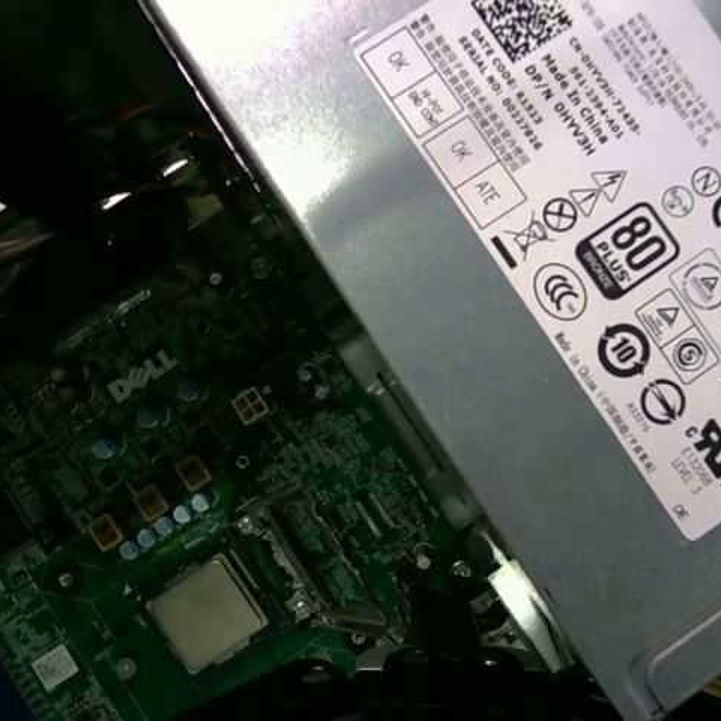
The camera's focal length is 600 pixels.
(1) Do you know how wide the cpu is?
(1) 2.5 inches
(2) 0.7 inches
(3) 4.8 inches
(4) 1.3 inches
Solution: 4
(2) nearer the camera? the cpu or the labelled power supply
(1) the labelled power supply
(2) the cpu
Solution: 1
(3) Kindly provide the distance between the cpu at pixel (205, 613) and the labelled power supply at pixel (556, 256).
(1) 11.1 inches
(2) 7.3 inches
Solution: 2
